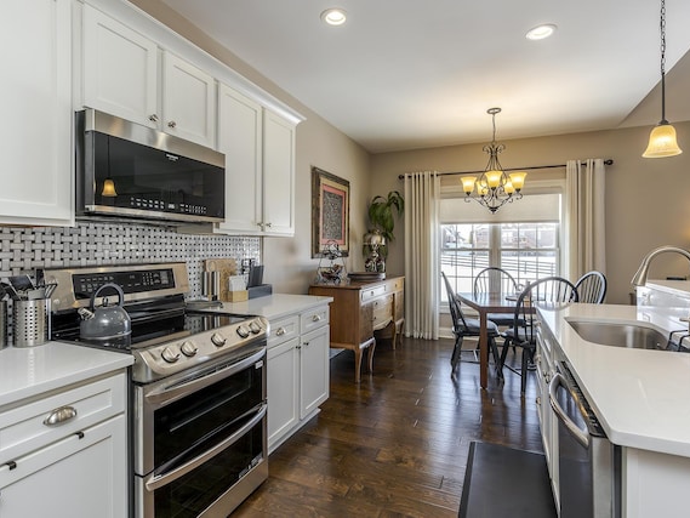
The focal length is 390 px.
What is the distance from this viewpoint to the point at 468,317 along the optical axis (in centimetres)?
519

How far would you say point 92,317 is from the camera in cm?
157

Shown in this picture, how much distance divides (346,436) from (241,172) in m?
1.86

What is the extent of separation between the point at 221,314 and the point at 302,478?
995mm

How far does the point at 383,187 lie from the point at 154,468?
4.85 meters

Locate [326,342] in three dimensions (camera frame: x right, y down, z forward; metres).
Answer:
(-0.13, 0.62, 2.87)

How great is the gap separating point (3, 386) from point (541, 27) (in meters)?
3.23

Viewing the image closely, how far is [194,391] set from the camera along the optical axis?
1.56 meters

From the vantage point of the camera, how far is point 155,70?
188cm

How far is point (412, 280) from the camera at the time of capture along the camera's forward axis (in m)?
5.41

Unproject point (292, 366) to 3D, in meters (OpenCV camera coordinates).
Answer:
(-0.33, 0.68, 2.44)

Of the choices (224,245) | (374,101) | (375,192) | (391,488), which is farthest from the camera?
(375,192)

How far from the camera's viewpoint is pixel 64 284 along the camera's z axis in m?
1.70

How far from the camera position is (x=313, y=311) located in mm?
2687

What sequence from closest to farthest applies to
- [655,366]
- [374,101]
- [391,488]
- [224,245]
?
[655,366]
[391,488]
[224,245]
[374,101]

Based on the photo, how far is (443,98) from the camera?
12.1 ft

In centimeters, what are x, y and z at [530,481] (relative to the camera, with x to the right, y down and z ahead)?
(99, 119, 206)

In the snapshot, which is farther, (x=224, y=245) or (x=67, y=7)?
(x=224, y=245)

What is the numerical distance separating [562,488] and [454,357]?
2.64 m

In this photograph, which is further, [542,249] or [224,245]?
[542,249]

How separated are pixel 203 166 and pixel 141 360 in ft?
3.67

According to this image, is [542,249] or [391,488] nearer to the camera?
[391,488]

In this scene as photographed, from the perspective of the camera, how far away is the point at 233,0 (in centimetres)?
226
